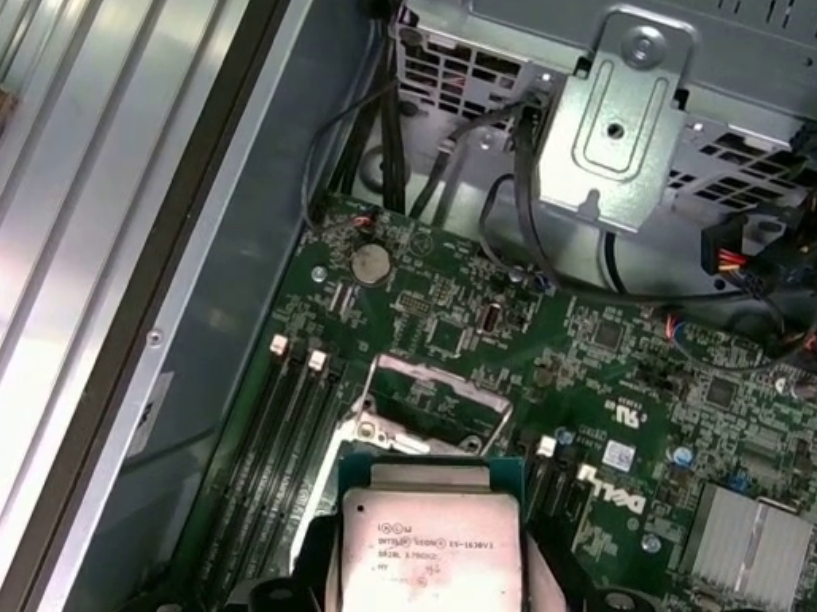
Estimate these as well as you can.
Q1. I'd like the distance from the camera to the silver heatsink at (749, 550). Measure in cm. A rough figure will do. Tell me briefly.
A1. Looks like 29 centimetres.

